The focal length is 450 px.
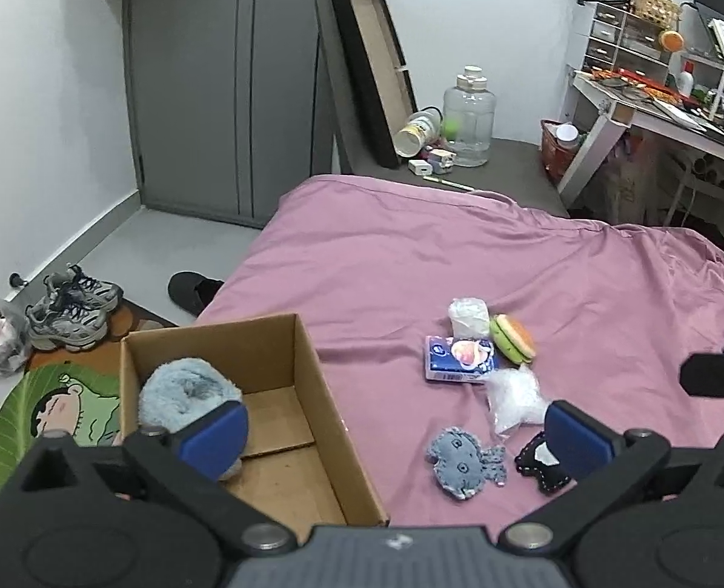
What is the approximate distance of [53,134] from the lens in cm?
108.2

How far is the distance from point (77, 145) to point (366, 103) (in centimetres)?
99.5

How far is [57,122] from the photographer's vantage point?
1.08 meters

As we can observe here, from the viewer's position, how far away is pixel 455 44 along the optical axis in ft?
3.50

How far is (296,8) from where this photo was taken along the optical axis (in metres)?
1.09

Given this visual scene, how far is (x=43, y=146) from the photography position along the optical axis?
3.458 ft

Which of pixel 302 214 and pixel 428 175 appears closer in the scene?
pixel 302 214

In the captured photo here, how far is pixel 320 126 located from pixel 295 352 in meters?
1.05

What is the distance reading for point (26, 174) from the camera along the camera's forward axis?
1.02 meters

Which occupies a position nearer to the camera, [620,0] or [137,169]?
[620,0]

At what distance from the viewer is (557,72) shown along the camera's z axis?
1.03m

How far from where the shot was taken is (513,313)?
21.21 inches

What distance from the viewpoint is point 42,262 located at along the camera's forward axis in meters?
1.17

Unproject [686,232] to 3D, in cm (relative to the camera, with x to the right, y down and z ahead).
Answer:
(61.2, -12.0, 69.3)

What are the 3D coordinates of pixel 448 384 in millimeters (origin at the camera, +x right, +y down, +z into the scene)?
(88, 92, 451)

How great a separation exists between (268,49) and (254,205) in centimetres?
54.2

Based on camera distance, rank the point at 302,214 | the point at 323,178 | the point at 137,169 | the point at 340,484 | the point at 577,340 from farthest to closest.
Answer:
1. the point at 137,169
2. the point at 323,178
3. the point at 302,214
4. the point at 577,340
5. the point at 340,484

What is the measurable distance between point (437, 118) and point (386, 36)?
11.06 inches

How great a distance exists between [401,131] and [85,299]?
36.47 inches

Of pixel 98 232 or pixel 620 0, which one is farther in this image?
pixel 98 232

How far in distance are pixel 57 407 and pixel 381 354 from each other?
0.88 m

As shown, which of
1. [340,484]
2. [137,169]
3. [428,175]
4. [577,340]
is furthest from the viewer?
[137,169]

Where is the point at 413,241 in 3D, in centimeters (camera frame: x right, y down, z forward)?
(7.2, -7.4, 63.2)
